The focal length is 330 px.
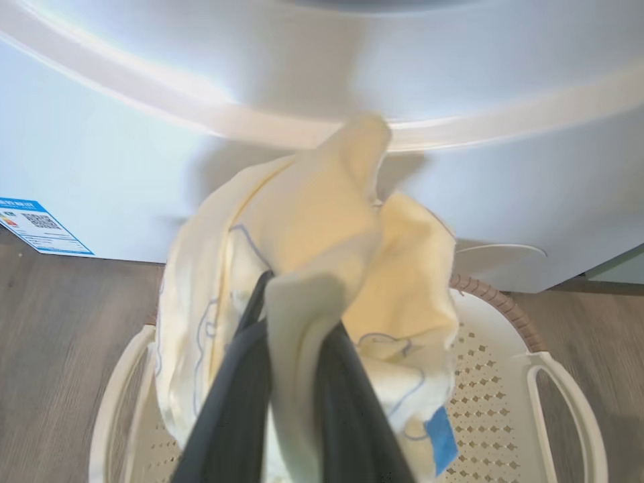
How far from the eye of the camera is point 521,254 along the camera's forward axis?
32.9 centimetres

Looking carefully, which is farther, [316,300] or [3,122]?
[3,122]

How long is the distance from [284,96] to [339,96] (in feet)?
0.101

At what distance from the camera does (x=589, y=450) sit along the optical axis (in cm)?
20.6

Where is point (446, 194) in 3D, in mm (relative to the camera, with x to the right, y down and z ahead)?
(88, -33, 242)

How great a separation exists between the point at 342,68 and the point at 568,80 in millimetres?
117

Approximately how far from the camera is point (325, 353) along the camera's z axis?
0.243ft

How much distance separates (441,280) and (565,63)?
5.01 inches

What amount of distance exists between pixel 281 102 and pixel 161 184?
112mm

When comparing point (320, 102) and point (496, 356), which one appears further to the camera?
point (496, 356)

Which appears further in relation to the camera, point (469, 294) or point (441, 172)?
point (469, 294)

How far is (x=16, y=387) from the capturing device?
1.048ft

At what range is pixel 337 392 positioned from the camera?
6.7 centimetres

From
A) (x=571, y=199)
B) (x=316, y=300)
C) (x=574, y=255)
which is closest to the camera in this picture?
(x=316, y=300)

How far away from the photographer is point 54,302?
36.4 centimetres

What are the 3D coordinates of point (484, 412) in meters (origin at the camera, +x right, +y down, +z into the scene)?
(0.138, 0.146, 0.292)

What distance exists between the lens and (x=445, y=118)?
19.6 cm

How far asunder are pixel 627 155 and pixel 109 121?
30.9cm

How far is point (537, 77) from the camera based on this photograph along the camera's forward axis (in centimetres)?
17.3

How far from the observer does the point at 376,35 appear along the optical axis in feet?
0.512

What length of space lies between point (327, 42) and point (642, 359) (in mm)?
560

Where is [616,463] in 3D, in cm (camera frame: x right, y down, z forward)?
(33.0, 24.9, 37.6)

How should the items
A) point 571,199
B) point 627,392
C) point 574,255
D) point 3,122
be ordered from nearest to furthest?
1. point 3,122
2. point 571,199
3. point 574,255
4. point 627,392
